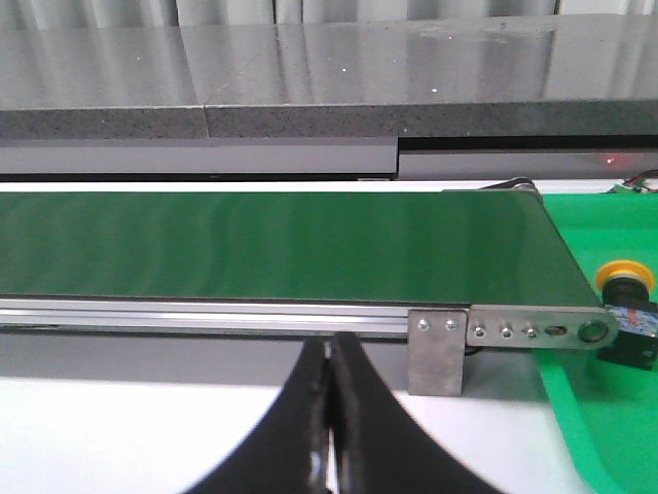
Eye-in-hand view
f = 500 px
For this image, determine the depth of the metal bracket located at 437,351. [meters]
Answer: 0.311 meters.
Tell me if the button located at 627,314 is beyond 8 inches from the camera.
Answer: Yes.
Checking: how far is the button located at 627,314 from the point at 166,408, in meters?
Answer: 0.312 meters.
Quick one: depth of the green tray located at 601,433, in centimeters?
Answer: 29.8 centimeters.
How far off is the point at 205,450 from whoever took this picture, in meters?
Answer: 0.305 meters.
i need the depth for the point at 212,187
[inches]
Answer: 24.7 inches.
